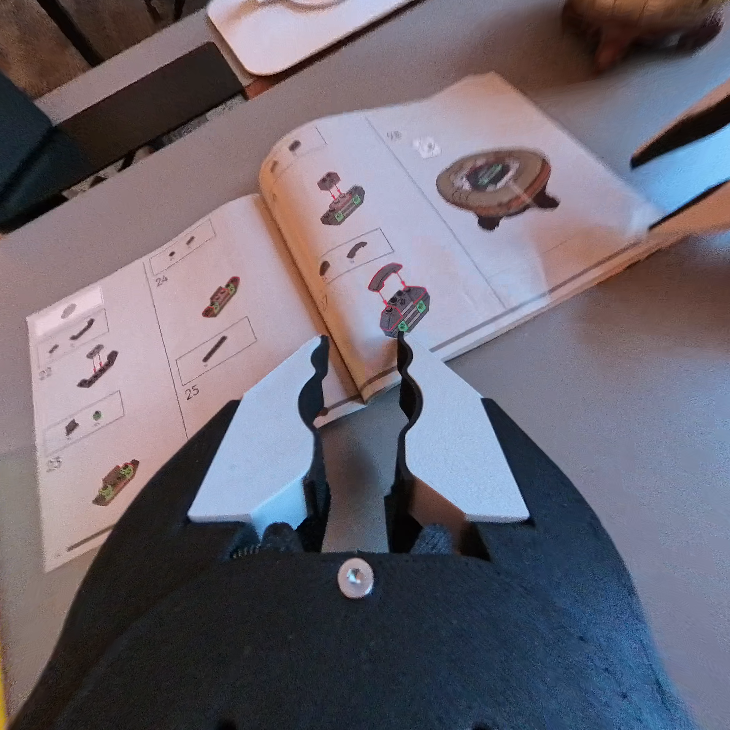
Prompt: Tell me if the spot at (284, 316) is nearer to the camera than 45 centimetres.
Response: yes

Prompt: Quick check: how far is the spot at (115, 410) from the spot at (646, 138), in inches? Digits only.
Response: 14.3

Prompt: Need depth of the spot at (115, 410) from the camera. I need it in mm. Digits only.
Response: 188

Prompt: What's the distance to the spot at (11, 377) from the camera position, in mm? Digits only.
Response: 211

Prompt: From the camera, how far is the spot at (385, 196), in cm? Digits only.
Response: 19.3

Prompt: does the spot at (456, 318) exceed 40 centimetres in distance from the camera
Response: no

